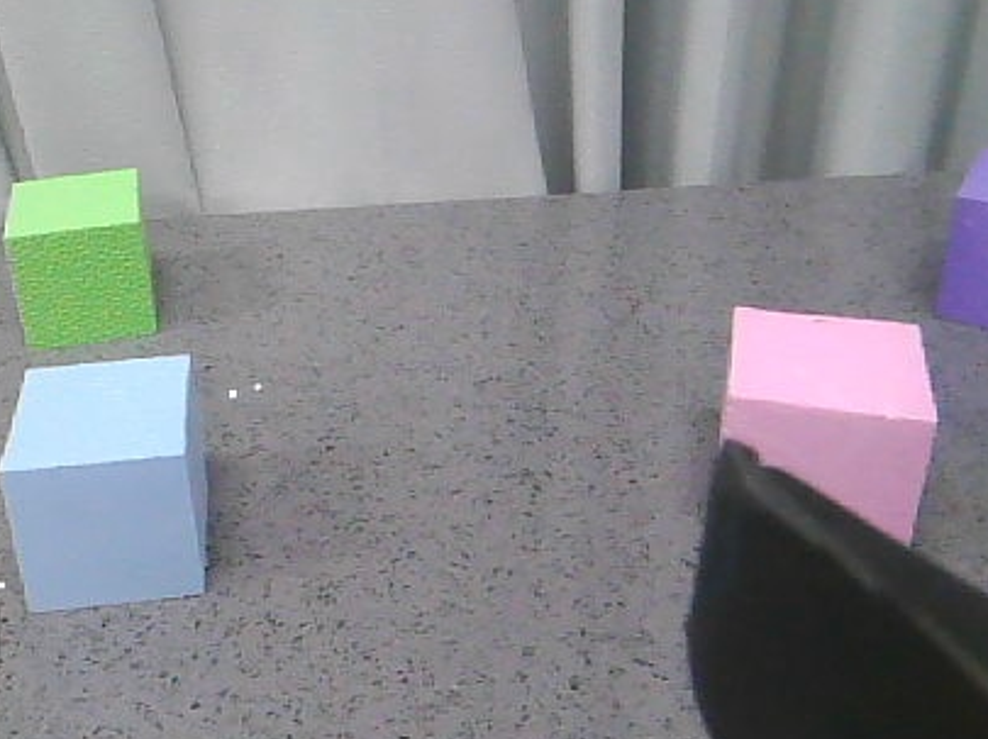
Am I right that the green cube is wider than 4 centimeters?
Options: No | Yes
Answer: Yes
